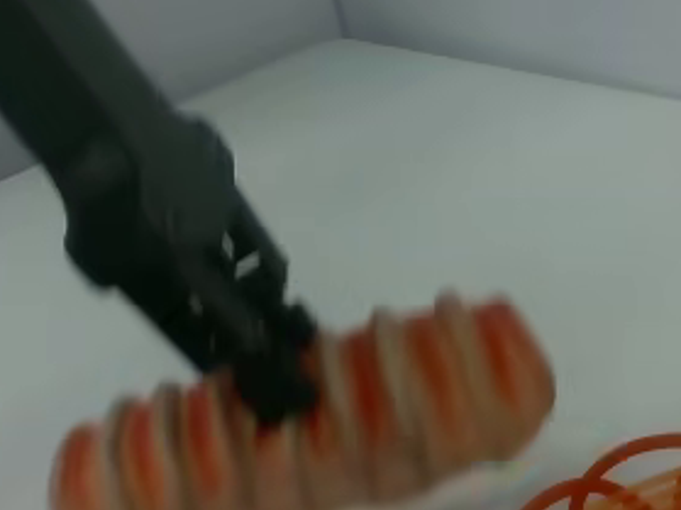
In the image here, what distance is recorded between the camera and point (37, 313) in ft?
2.365

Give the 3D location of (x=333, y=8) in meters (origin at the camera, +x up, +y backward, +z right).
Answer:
(0.171, -1.023, -0.005)

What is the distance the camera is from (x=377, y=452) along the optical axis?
404 mm

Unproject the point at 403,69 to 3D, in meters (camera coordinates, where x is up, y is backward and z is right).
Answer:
(0.115, -0.912, 0.039)

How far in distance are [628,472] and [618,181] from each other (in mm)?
228

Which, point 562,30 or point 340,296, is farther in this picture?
point 562,30

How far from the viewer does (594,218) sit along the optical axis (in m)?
0.633

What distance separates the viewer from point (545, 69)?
82.0cm

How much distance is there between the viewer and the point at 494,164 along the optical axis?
723mm

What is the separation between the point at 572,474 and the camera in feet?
1.527

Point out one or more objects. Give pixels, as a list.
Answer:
- lifted bread [389,396]

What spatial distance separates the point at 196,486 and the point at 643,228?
276 millimetres

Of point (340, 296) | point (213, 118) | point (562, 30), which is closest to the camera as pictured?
point (340, 296)

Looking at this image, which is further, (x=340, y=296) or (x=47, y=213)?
(x=47, y=213)

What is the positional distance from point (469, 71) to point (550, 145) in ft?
0.507

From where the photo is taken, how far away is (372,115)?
0.845 m

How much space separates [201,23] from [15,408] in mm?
424

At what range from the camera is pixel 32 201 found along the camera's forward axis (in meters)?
0.887
